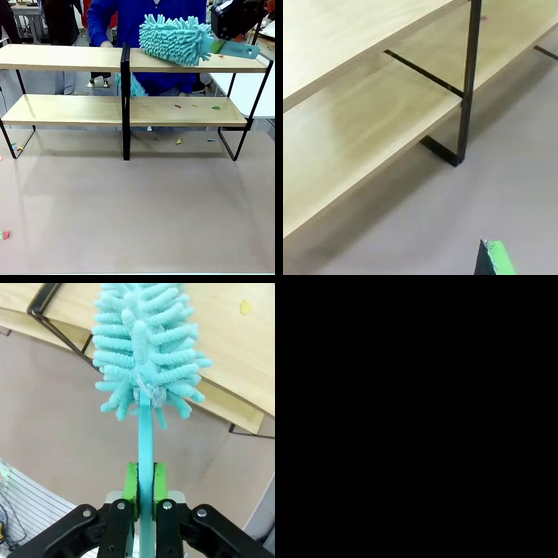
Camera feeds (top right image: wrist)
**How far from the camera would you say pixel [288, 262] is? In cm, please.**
59.1

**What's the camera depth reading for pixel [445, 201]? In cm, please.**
67.4

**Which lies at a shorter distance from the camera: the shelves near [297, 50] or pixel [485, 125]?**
shelves near [297, 50]

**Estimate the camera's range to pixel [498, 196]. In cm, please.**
68.1

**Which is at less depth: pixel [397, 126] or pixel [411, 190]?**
pixel [397, 126]

